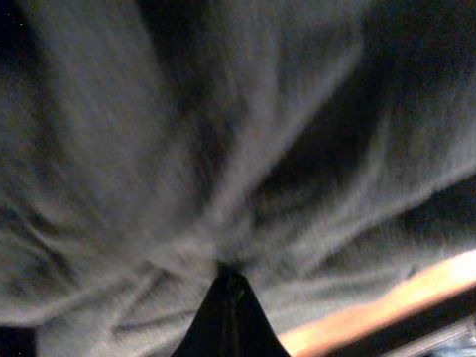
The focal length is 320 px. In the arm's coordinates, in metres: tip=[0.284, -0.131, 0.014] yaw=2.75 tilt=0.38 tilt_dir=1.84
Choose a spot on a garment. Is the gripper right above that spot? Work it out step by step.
Garment: pixel (297, 140)
Going straight down, the gripper lands at: (224, 268)
Gap right in the picture ≈ 0.018 m
Gap up in the picture ≈ 0.045 m
Picture right, in the arm's axes = (cos(yaw), sin(yaw)) = (cos(2.75), sin(2.75)) = (-0.924, 0.382)
Picture up, in the arm's axes = (-sin(yaw), cos(yaw)) = (-0.382, -0.924)
Move = gap right × picture right + gap up × picture up = 0.018 × (-0.924, 0.382) + 0.045 × (-0.382, -0.924) = (-0.034, -0.035) m
Target = tip + move = (0.284, -0.131) + (-0.034, -0.035) = (0.250, -0.166) m
Distance to move = √((-0.034)² + (-0.035)²) = 0.049 m
Lined up (within 0.02 m)? 0.049 ≥ 0.02, so no
